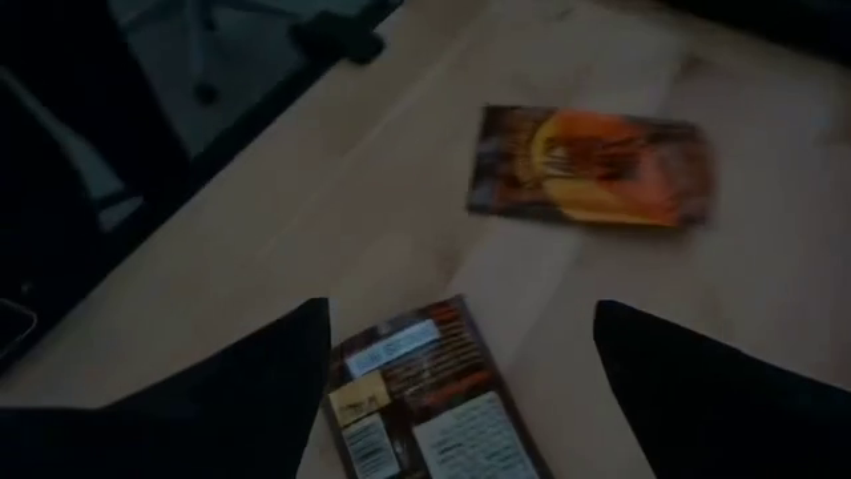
**Question:** Which of the brown packet seen at 426,401 or the orange packet seen at 592,165 sits with a smaller gap to the image's upper border?
**Answer:** the orange packet

**Question:** Suppose the brown packet seen at 426,401 slid a tiny bit right within the picture. Would its on-screen distance from the orange packet seen at 592,165 grow?
**Answer:** no

**Question:** Moving the center of a region of interest from the orange packet seen at 592,165 over to the brown packet seen at 426,401, is the horizontal move to the right or left?
**Answer:** left

